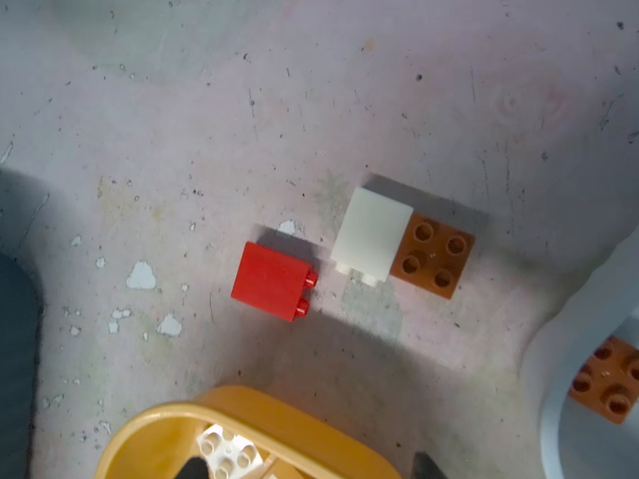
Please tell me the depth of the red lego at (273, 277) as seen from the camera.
20.7 centimeters.
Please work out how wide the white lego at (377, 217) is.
3.1 centimeters.
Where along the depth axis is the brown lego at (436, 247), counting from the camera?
18.6 centimeters.
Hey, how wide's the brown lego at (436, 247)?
3.2 centimeters.
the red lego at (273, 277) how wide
3.8 centimeters.
